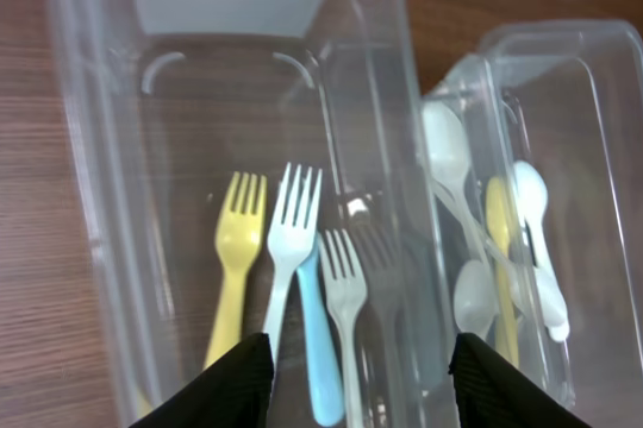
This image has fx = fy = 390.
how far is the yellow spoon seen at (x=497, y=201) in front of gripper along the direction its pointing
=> approx. 8.3 in
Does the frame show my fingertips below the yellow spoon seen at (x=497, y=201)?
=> yes
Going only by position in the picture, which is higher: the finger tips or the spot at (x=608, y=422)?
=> the finger tips
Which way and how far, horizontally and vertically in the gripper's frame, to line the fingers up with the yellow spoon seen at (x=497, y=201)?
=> right 4.1 in / down 2.1 in
